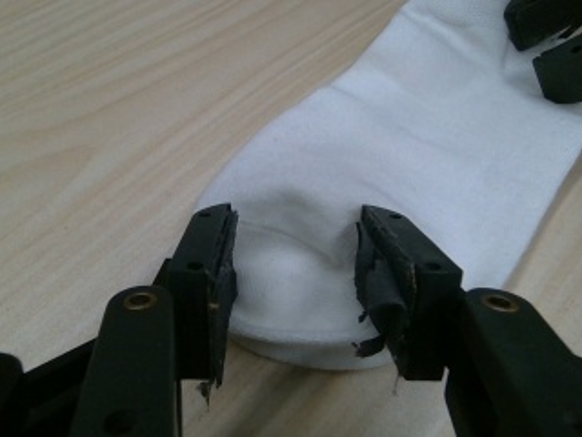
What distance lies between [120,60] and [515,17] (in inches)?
6.07

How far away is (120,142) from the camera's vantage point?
132 millimetres

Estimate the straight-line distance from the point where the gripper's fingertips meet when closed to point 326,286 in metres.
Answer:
0.021

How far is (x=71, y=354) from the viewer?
0.206 ft

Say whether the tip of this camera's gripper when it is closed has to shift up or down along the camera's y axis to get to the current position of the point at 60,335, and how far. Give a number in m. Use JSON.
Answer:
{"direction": "down", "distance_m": 0.023}

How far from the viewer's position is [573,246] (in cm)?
13.1

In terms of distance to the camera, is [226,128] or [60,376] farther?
[226,128]

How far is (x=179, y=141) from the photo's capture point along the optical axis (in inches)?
5.34

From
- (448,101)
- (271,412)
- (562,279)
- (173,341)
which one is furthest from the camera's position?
(448,101)

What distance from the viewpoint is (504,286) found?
0.343ft

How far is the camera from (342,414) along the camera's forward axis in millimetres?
99

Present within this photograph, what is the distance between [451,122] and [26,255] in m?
0.142

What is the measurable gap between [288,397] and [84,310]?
5.9cm

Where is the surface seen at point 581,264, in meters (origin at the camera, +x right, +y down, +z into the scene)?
(0.090, 0.014, 0.128)

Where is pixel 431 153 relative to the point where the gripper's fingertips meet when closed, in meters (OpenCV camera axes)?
(0.043, -0.028, 0.014)

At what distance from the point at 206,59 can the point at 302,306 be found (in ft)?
0.371

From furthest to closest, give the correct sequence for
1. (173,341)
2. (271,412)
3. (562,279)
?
1. (562,279)
2. (271,412)
3. (173,341)

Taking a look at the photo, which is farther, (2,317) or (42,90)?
(42,90)

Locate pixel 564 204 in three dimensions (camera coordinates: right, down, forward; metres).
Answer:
(0.090, -0.004, 0.136)

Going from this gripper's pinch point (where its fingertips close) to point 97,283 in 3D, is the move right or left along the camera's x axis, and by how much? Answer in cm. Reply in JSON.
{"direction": "left", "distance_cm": 5.6}

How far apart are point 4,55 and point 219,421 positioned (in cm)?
15.8

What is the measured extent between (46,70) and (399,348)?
0.518 ft

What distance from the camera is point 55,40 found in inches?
6.08

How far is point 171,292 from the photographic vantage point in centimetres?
7.0

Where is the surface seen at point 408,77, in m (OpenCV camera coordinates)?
(0.043, -0.053, 0.150)

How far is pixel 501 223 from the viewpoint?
11.3 centimetres
